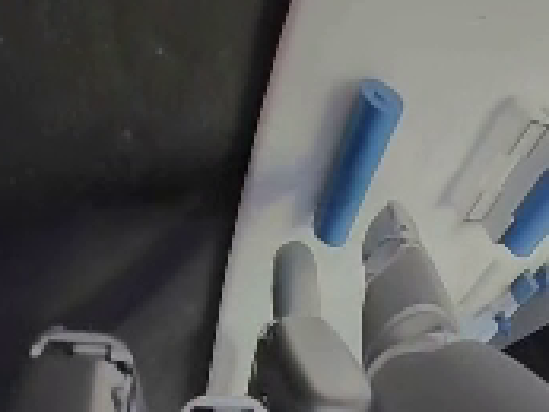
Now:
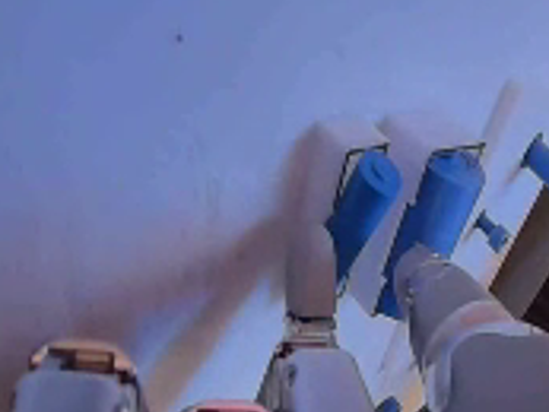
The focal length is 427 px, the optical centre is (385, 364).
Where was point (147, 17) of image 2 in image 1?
out of view
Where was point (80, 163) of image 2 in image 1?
[406, 57]
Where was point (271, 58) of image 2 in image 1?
[509, 45]
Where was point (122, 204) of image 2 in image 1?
[409, 94]
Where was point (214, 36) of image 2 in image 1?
[492, 20]
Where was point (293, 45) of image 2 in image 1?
[521, 42]
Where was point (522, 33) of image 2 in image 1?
out of view
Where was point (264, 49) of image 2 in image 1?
[508, 38]
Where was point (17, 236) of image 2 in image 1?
[355, 81]
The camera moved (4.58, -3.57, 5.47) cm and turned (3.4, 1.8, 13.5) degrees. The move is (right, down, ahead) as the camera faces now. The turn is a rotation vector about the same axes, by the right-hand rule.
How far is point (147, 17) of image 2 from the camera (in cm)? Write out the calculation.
Match in image 1: out of view, so can't triangulate
Estimated depth ≈ 6.2 cm
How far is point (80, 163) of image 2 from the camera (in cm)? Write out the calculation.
Match in image 1: (406, 57)
Lens distortion: too large to triangulate
Estimated depth ≈ 6.8 cm
